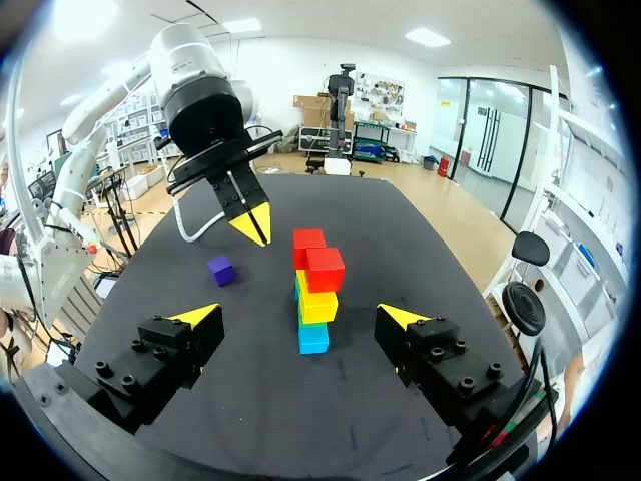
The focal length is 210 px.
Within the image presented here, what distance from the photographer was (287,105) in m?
3.53

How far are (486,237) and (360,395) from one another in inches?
104.79

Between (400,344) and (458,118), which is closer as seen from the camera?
(400,344)

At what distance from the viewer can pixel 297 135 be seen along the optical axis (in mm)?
3726

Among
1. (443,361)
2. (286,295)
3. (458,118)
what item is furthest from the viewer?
(458,118)

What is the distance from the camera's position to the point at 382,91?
11.307 feet

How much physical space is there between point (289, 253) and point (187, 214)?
285 millimetres

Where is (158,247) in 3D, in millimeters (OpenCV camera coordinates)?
(-301, 27, 353)

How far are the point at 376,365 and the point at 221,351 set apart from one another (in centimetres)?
18.5

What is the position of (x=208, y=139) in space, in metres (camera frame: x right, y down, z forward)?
(-0.095, -0.090, 0.174)

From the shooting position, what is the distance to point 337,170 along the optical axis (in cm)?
250.8

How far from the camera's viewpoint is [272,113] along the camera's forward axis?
358.1cm

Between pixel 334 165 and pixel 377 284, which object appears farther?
pixel 334 165

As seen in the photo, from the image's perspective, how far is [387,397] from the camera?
6.70 inches

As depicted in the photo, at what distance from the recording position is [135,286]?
26.6 centimetres

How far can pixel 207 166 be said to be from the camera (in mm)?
189

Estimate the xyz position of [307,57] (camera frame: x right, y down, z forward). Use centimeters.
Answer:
(1.1, -335.0, 300.0)

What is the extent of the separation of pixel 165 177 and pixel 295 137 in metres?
2.44

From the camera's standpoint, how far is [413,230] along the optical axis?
1.498ft

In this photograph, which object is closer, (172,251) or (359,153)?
(172,251)

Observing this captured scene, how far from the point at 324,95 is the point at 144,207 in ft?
11.41

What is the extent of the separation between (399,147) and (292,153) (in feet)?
7.57

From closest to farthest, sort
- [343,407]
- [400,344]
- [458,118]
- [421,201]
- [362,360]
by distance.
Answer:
[400,344] → [343,407] → [362,360] → [421,201] → [458,118]
